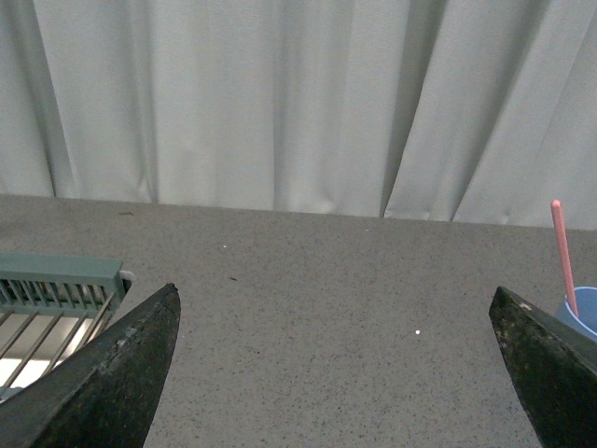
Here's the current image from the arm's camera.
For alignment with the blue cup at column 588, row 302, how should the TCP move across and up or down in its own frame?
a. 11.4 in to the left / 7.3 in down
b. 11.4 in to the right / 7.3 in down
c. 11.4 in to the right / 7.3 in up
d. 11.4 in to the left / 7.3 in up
b
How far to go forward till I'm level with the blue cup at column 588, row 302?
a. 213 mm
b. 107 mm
a
